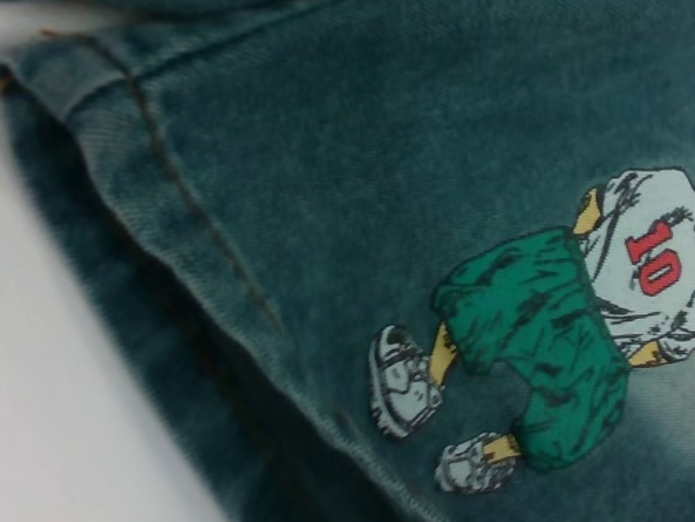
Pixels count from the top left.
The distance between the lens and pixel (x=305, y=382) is 18 centimetres.
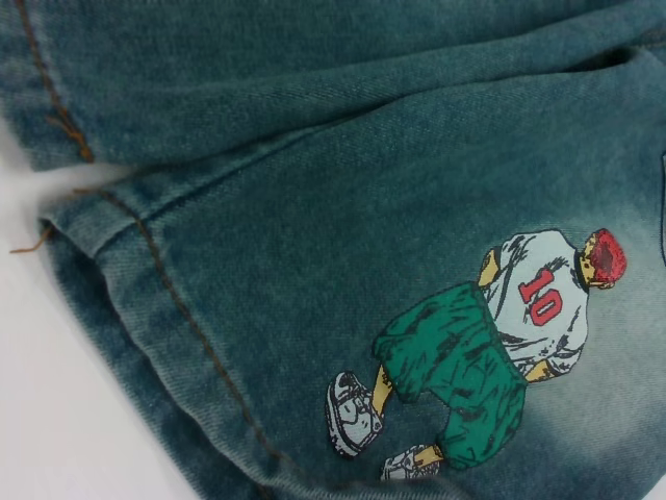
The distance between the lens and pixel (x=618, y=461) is 26 centimetres.
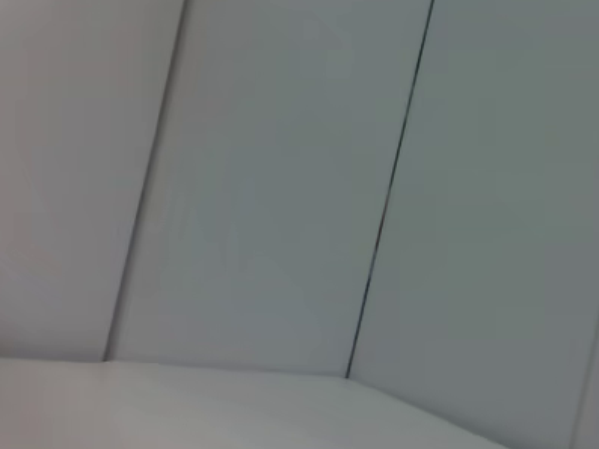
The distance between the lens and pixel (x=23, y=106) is 106 centimetres.
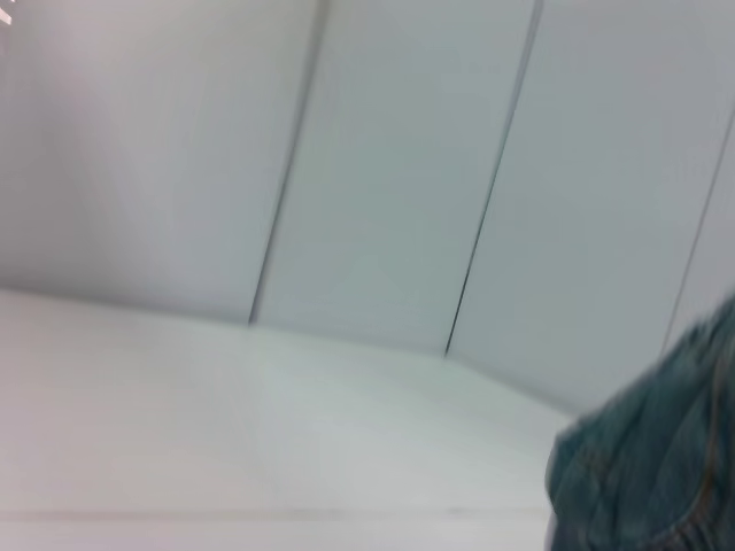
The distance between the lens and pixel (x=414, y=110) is 113 centimetres.
